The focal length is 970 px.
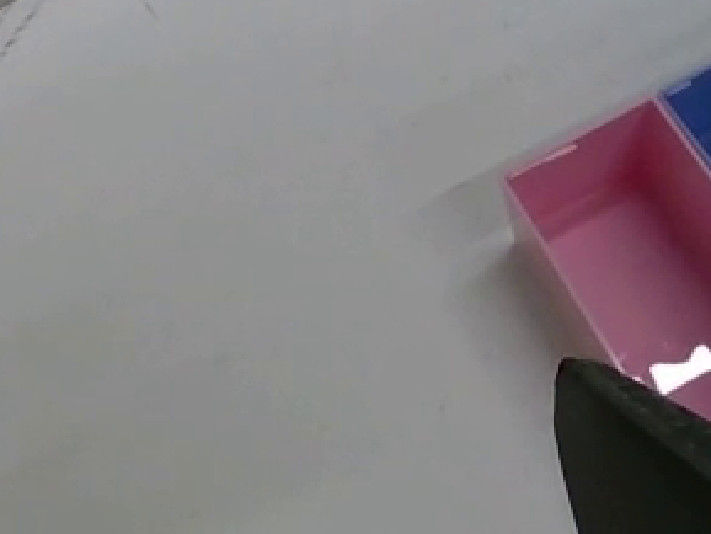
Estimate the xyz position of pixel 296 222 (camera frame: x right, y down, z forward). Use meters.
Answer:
(-0.032, -0.023, 0.510)

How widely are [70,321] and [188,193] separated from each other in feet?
0.314

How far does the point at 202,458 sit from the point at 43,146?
0.731 ft

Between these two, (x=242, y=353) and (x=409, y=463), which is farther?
(x=242, y=353)

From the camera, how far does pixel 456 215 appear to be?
1.612 ft

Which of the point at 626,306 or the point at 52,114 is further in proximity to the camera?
the point at 52,114

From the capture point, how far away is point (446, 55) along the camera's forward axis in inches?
20.78

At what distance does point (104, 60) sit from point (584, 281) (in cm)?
31.7

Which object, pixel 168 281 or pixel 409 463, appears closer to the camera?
pixel 409 463

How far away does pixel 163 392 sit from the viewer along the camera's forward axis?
49.1cm

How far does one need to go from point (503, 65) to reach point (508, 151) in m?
0.052

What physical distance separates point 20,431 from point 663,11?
40.2 cm

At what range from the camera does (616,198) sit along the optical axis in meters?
0.467

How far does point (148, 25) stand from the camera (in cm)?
58.4

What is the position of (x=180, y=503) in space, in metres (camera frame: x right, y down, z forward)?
(-0.086, 0.116, 0.467)

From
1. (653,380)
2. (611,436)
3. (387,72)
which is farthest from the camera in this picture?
(387,72)

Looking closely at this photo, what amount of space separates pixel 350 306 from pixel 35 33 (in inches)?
11.33

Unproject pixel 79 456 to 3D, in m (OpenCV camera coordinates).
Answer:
(-0.142, 0.098, 0.488)

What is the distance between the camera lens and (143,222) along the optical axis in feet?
1.745

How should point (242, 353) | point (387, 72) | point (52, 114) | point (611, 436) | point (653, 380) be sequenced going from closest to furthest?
1. point (611, 436)
2. point (653, 380)
3. point (242, 353)
4. point (387, 72)
5. point (52, 114)

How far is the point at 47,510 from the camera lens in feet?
1.580

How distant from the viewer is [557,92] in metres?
0.505

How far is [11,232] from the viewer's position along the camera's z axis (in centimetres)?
55.0
